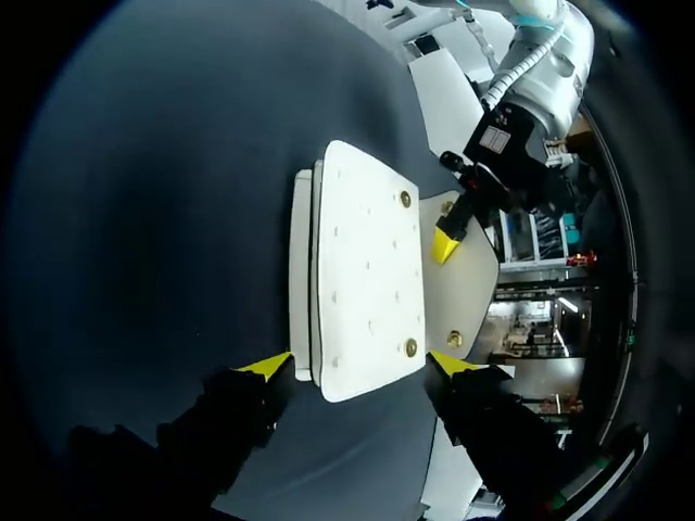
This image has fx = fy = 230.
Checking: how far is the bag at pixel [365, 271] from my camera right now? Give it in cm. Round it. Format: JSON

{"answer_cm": 17}

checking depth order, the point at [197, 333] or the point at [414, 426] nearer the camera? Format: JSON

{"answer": "point at [197, 333]"}

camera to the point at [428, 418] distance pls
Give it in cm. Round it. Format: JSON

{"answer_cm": 38}

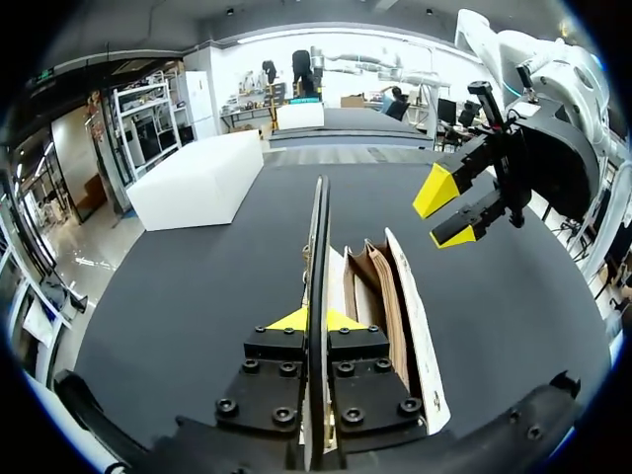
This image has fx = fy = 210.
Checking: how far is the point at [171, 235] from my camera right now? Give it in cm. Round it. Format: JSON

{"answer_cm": 46}

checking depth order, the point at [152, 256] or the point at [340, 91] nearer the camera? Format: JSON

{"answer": "point at [152, 256]"}

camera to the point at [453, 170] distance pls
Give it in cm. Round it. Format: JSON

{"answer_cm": 13}

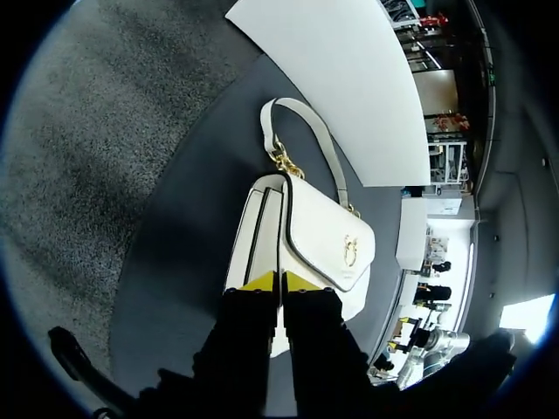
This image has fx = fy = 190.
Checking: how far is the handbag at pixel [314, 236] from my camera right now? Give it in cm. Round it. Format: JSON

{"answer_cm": 15}

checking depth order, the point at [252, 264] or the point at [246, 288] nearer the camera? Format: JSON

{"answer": "point at [246, 288]"}

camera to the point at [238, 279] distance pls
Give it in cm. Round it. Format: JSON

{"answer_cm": 13}

